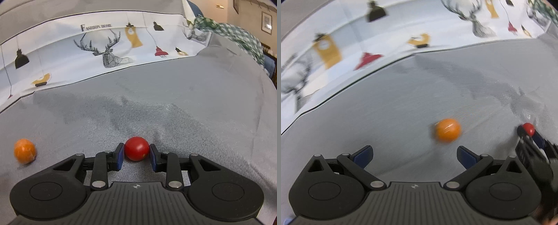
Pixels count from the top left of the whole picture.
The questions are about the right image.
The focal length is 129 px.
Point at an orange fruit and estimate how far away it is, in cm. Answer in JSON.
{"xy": [448, 130], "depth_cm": 18.5}
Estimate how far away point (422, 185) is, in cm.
6.0
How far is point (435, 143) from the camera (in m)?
0.193
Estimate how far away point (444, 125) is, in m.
0.189
